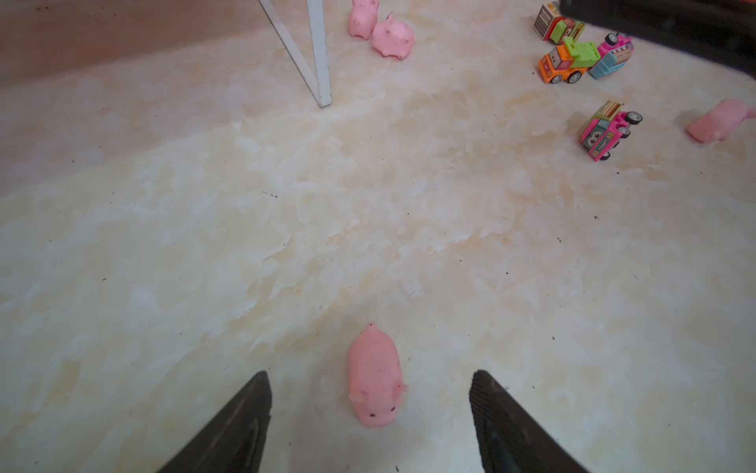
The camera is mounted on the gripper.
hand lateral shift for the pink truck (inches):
8.4 right
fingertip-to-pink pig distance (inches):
2.2
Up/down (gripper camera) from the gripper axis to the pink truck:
up
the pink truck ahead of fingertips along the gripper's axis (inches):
7.4
